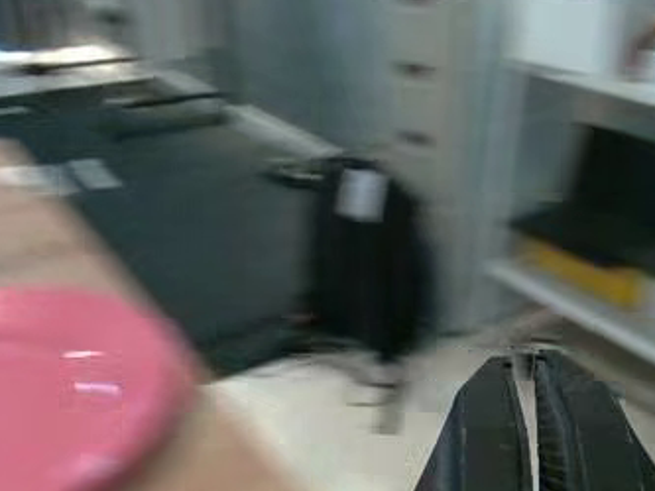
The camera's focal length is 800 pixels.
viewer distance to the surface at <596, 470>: 0.075 meters
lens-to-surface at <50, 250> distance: 0.529 meters
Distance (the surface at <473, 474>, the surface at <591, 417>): 0.017 meters
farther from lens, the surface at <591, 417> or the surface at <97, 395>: The surface at <97, 395>
